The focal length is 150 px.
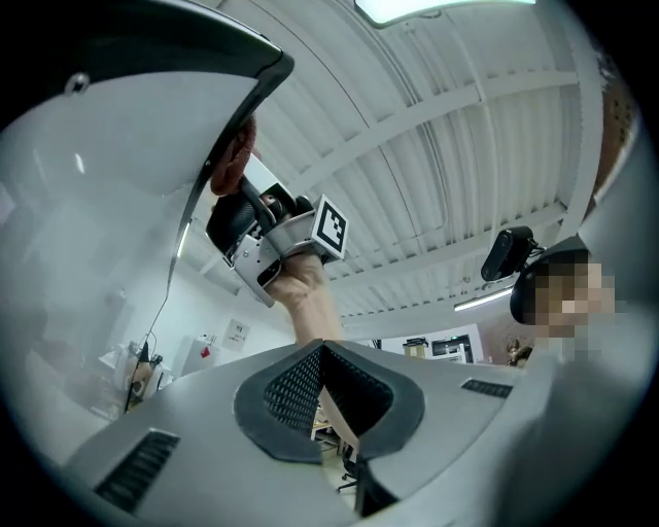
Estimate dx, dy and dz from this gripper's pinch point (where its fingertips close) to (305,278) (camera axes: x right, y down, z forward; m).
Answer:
(-0.033, -0.033, 0.077)

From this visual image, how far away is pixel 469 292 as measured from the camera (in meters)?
2.17

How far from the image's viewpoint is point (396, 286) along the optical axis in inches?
91.18

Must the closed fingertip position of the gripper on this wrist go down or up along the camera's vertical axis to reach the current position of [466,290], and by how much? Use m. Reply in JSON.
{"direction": "down", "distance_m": 0.461}

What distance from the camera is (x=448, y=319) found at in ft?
8.87

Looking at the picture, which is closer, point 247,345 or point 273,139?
point 273,139

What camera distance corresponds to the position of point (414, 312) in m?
2.86

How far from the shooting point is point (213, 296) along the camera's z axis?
2.75m

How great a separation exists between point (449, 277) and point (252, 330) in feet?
12.65

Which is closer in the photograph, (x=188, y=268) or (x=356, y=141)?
(x=356, y=141)

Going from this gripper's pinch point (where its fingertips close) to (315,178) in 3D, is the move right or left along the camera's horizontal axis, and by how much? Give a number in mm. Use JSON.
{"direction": "left", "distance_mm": 89}

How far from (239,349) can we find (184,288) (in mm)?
1611

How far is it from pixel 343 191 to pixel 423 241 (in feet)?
3.44

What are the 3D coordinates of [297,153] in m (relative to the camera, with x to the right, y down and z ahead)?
(-0.227, -0.859, 1.085)

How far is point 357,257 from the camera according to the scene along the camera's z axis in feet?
6.38

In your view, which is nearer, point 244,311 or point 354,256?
point 354,256

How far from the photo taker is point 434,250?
1635 mm

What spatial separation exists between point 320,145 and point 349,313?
3.27 metres

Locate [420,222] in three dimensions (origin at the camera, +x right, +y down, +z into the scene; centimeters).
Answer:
(94.6, -38.6, 138.7)

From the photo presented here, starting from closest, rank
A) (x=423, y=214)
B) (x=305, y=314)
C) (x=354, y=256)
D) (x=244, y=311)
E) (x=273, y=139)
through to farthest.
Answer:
(x=305, y=314), (x=273, y=139), (x=423, y=214), (x=354, y=256), (x=244, y=311)

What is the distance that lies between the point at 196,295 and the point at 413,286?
12.806 feet

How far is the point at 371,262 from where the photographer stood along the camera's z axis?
6.506 ft

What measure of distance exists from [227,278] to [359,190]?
3.17 metres

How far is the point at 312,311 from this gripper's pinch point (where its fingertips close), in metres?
0.08

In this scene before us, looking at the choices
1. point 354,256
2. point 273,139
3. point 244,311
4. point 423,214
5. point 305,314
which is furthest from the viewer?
point 244,311

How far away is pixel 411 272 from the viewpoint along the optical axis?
178.1 cm

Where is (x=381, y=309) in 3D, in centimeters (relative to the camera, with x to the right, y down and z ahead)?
(115.8, 99.5, 304.9)
